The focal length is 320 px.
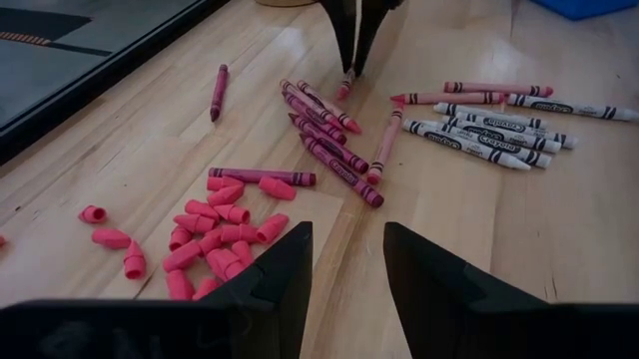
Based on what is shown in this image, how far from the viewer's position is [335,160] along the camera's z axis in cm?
23.6

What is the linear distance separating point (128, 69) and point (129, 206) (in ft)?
0.71

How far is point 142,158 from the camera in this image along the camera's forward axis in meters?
0.26

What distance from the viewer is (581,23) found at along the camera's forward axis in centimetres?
34.4

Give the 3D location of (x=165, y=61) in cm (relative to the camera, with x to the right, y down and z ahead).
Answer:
(-18.4, -14.2, 37.7)

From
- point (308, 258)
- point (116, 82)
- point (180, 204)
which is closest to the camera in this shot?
point (308, 258)

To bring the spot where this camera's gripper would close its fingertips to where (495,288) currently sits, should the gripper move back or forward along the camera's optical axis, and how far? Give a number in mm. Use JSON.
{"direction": "back", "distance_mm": 47}

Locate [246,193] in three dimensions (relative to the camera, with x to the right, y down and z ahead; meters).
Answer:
(-0.053, 0.008, 0.229)

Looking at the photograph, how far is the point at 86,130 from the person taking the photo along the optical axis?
299 millimetres

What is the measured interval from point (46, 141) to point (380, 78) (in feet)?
1.03

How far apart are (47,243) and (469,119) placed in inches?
12.42

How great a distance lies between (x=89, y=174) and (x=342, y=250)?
0.706ft

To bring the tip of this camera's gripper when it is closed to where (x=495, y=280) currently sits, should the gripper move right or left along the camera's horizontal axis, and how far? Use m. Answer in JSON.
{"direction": "right", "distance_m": 0.026}

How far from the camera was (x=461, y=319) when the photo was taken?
0.06 meters

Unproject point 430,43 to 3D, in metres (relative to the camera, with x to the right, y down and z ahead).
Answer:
(0.117, -0.150, 0.346)

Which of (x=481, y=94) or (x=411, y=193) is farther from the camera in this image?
(x=481, y=94)

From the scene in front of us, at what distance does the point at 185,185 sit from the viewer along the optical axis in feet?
0.79

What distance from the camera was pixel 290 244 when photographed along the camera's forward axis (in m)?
0.09

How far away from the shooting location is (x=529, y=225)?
19.3 cm

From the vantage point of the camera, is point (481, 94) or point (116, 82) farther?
point (116, 82)

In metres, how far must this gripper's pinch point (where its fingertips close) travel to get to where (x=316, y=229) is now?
0.10

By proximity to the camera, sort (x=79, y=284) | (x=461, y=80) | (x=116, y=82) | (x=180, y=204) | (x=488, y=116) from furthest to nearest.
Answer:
(x=116, y=82)
(x=461, y=80)
(x=488, y=116)
(x=180, y=204)
(x=79, y=284)

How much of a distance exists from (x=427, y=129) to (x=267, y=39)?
0.24 m

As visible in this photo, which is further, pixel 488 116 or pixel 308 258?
pixel 488 116

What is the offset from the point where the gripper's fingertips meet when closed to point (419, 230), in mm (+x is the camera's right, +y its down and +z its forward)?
(50, 11, 88)

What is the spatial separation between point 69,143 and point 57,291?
156 millimetres

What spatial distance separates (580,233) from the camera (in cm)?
18.6
